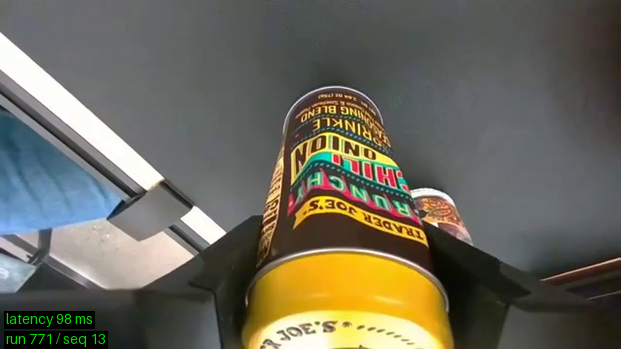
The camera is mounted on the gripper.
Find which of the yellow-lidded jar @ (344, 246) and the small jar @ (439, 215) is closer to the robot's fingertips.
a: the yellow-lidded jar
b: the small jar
a

